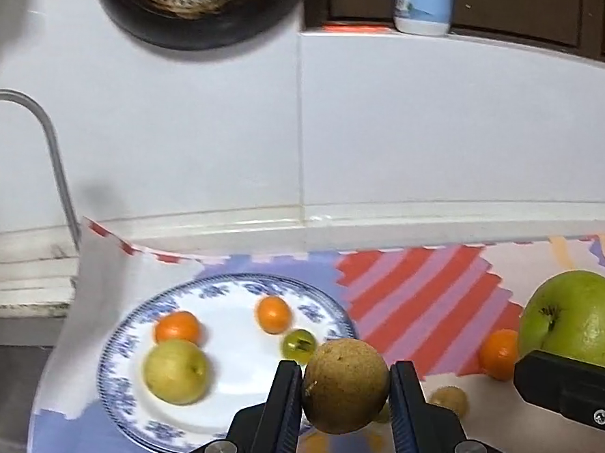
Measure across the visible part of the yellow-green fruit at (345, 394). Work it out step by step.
Real span ≈ 2.7 cm
Opposite edges: (345, 338), (345, 432)
Span in the image = 432 - 338 = 94 px
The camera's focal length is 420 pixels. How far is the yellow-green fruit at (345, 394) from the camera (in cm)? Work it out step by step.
Distance = focal length × real span / span in the image = 420 × 2.7 / 94 = 12.1 cm
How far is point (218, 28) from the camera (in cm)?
32.5
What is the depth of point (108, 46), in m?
0.332
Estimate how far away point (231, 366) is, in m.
0.330
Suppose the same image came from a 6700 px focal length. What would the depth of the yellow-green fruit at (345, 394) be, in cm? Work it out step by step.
Distance = focal length × real span / span in the image = 6700 × 2.7 / 94 = 192.4 cm
